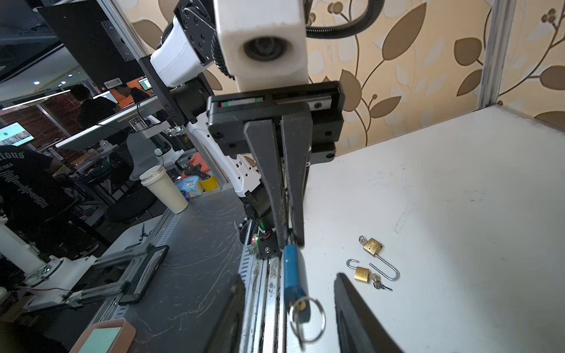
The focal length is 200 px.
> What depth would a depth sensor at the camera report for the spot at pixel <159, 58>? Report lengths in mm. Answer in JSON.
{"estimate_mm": 329}
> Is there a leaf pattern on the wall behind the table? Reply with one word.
Yes
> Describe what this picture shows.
A robot arm with a gripper holds a small blue item with a metal ring above a white table where two brass padlocks lie, with a leaf-patterned wall behind and people in the background.
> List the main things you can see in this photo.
Robot arm and gripper, two brass padlocks, white table, paper cup, leaf-patterned wall
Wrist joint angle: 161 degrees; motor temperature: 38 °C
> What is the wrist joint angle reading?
161 degrees
